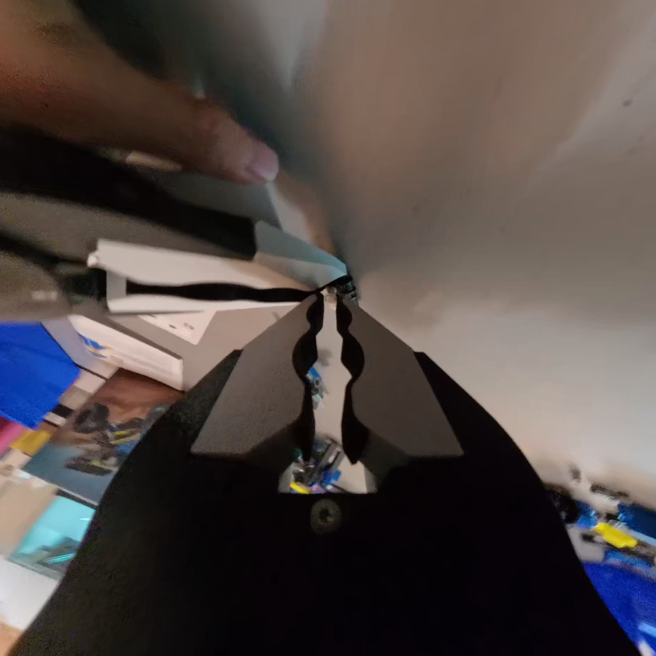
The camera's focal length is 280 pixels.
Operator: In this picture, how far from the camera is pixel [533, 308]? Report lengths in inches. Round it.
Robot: 5 inches
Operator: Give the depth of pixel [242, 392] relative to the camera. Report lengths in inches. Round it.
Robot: 3 inches
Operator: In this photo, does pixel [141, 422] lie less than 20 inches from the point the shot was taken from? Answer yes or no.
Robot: yes
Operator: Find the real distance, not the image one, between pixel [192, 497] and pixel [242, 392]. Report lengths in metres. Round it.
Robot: 0.03 metres
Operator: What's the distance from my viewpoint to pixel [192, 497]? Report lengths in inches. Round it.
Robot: 2 inches
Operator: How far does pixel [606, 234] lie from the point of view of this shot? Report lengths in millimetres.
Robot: 102 millimetres
